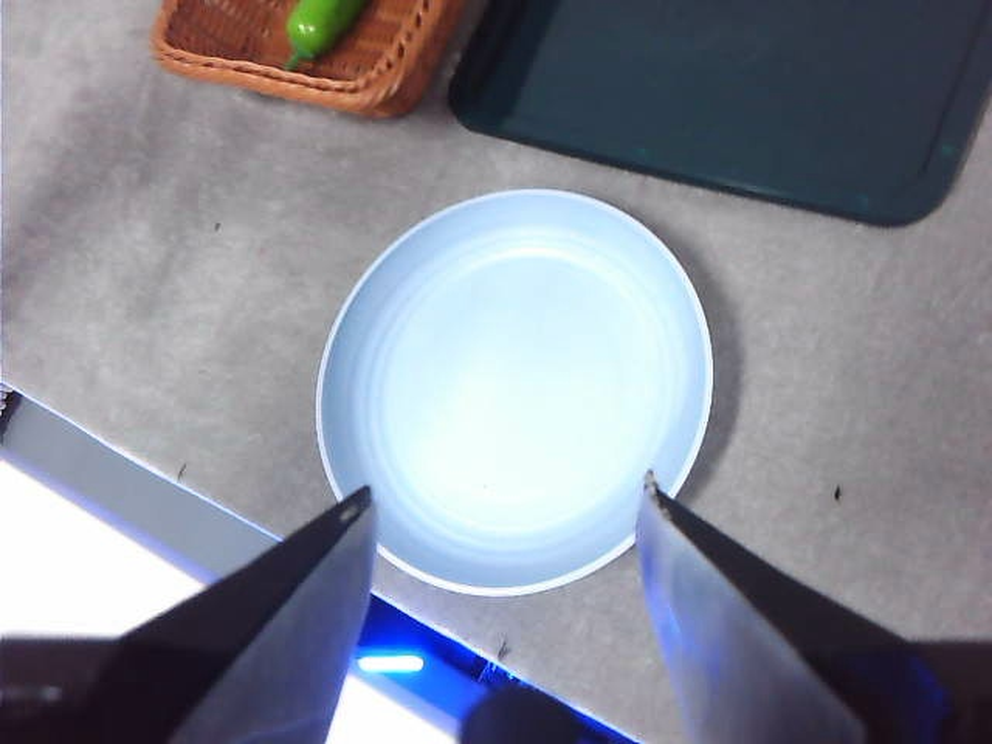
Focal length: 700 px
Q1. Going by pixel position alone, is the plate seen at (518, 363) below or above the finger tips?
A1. Above.

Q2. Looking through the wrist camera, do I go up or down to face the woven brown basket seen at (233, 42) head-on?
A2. Up.

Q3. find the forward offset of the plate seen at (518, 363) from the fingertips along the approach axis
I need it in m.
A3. 0.217 metres.

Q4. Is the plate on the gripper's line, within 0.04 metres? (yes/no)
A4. No.

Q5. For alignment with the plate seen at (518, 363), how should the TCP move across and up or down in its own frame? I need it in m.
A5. Right 0.006 metres, then down 0.053 metres.

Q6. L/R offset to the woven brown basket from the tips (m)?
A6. Left 0.179 metres.

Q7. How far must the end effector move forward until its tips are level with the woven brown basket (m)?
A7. 0.393 metres.

